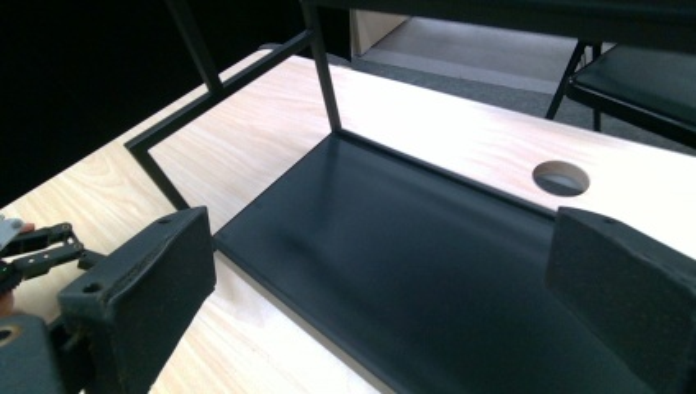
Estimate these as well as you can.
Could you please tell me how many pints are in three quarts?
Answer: There are six pints in three quarts.
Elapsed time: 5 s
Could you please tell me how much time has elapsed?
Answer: The elapsed time is 5 seconds.
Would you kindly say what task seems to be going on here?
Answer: The open gripper seems to be positioned over a rack on a table, though the exact task isn't clear.
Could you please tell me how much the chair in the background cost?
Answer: Sorry, I can't tell.
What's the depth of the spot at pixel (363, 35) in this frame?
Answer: ~1743 mm
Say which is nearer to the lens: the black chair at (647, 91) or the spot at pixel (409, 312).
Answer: the spot at pixel (409, 312)
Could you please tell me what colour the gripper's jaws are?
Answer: The gripper's jaws are black.
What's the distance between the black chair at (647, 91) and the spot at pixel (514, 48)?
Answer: ~1054 mm
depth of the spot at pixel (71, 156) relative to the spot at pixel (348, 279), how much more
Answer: ~793 mm
